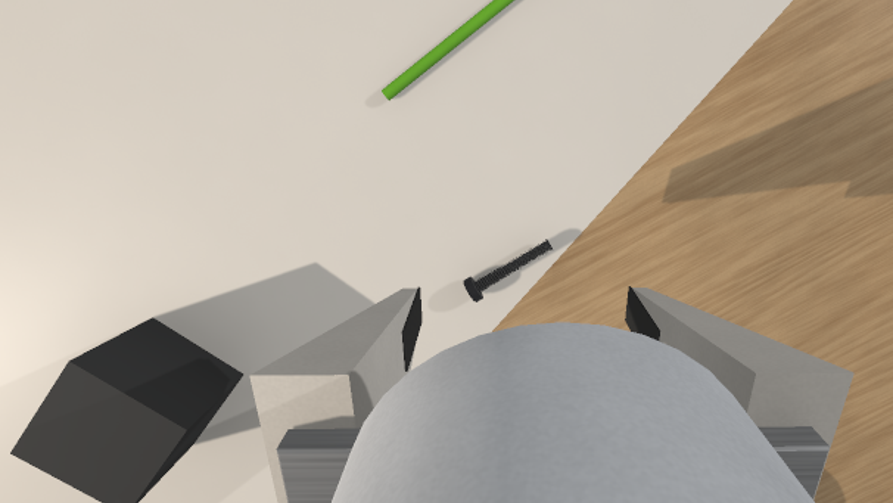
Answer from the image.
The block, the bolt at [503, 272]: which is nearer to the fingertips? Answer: the bolt
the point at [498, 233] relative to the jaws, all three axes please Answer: 8 millimeters to the left, 5 millimeters up and 61 millimeters forward, relative to the hand.
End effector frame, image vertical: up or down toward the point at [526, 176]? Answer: In the picture, up.
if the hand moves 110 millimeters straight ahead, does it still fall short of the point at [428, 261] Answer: Nope
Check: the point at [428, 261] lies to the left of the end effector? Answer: Yep
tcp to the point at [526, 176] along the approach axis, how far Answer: Looks like 65 millimeters.
